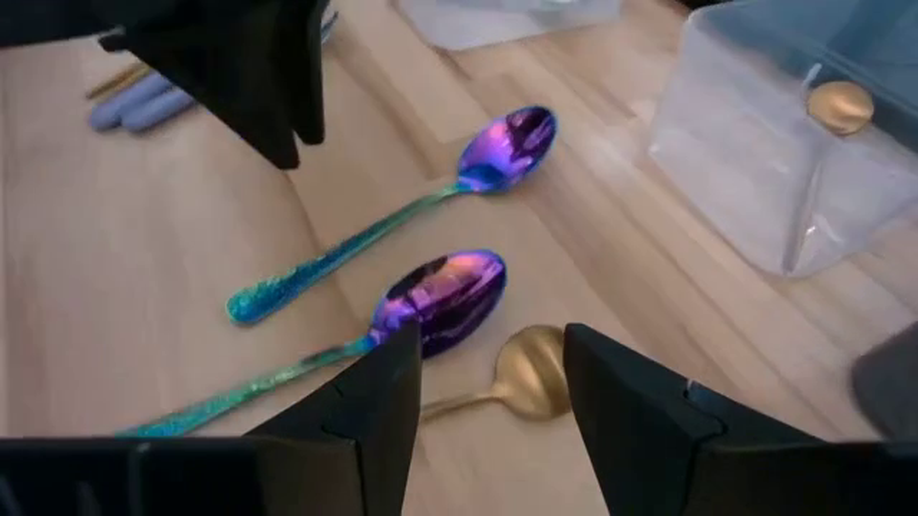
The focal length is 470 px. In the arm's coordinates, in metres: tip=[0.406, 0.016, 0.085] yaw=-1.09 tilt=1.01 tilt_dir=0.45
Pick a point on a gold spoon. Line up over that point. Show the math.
Gold spoon: at (524, 364)
Where the gripper would land: (472, 451)
Offset right in the image ~ 0.022 m
Offset up in the image ~ 0.030 m
Image right, in the arm's axes = (cos(yaw), sin(yaw)) = (cos(-1.09), sin(-1.09)) = (0.462, -0.887)
Image up, in the arm's axes = (-sin(yaw), cos(yaw)) = (0.887, 0.462)
Move = offset right * image right + offset up * image up = 0.022 * (0.462, -0.887) + 0.030 * (0.887, 0.462) = (0.037, -0.006) m
Goal = tip + move = (0.406, 0.016) + (0.037, -0.006) = (0.443, 0.010) m
Length of the move = sqrt(0.037**2 + (-0.006)**2) = 0.037 m
Lined up to begin with (within 0.02 m)? 0.037 >= 0.02, so no
